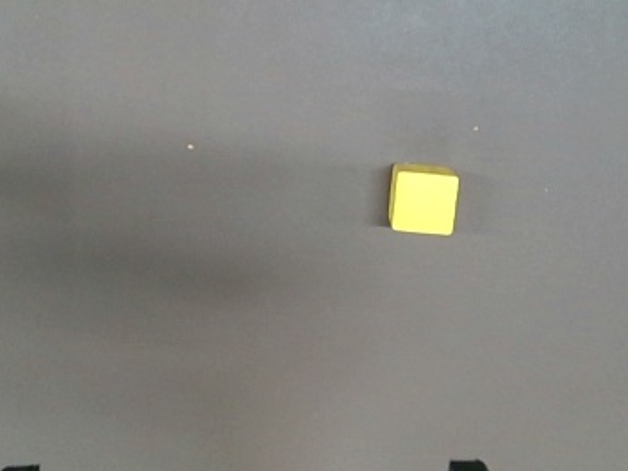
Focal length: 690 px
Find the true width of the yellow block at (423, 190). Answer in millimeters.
51 millimeters.
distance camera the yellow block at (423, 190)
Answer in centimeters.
55.4 centimeters.
